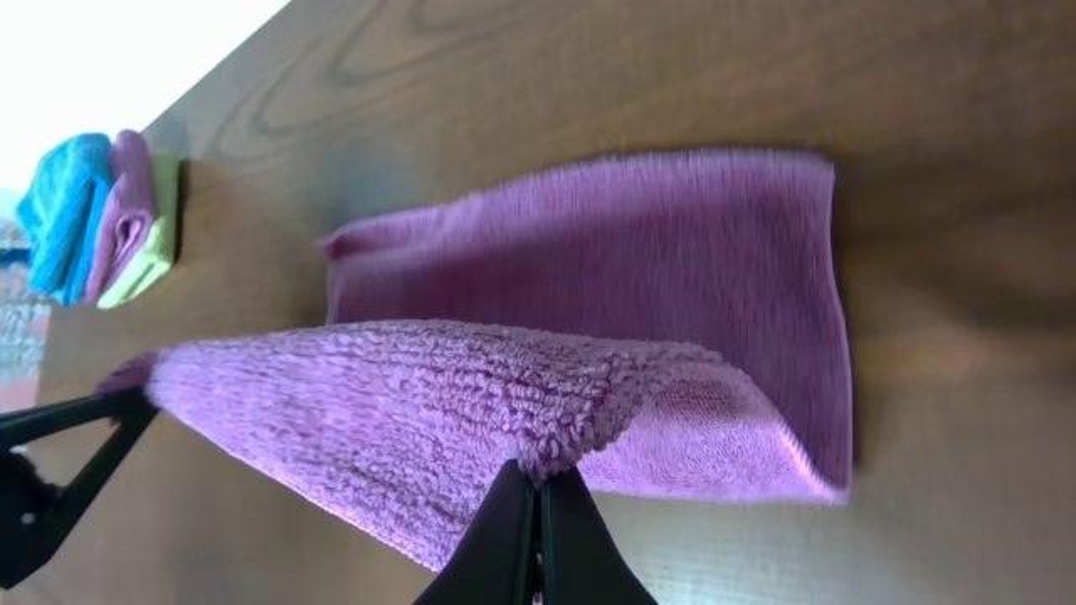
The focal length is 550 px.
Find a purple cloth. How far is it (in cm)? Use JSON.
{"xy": [128, 217], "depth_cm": 50.0}
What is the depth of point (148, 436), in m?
0.495
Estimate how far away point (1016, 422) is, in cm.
14.4
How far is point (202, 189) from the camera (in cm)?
51.1
